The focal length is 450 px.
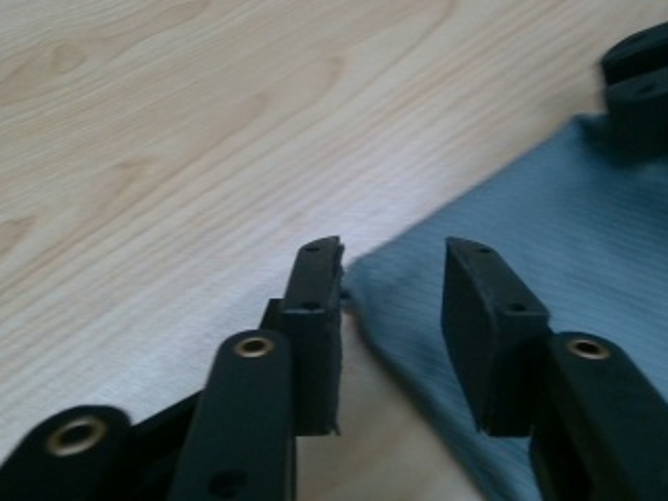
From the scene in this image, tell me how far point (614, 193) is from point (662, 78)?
0.114 ft

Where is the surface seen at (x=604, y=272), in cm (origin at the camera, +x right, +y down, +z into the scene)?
(7.9, 0.6, 13.0)

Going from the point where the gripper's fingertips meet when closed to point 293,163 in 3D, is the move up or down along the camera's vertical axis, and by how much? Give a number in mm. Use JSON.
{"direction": "up", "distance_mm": 36}

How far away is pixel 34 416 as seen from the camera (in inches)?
4.32

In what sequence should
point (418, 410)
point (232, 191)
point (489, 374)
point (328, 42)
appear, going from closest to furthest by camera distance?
point (489, 374)
point (418, 410)
point (232, 191)
point (328, 42)

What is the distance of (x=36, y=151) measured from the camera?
14.7cm

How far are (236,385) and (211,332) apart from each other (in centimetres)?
6.1

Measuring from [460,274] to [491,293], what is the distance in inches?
0.48

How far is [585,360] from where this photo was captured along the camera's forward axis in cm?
6.4

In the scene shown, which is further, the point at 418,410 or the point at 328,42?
the point at 328,42

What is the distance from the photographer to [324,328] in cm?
7.4

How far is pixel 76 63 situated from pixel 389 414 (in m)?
0.162

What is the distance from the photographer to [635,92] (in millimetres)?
117

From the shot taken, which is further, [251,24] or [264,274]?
[251,24]

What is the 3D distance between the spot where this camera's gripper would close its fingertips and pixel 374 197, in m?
0.038

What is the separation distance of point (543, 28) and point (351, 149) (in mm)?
107

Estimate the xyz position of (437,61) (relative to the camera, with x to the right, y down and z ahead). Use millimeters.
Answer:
(40, -73, 173)

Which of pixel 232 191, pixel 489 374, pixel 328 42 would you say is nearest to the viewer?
pixel 489 374

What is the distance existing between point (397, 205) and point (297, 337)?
3.02 inches

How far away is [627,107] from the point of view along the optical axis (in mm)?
117

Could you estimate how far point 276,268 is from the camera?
0.427ft

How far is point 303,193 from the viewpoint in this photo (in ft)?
0.468

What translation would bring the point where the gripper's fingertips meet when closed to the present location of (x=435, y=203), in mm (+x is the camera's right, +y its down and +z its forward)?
(19, -22, 29)

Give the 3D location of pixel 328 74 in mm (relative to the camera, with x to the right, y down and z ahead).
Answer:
(-2, -65, 168)

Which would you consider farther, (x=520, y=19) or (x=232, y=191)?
(x=520, y=19)

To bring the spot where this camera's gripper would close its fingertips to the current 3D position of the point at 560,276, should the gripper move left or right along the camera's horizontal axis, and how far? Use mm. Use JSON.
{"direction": "right", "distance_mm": 45}

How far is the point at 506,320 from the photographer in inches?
2.76
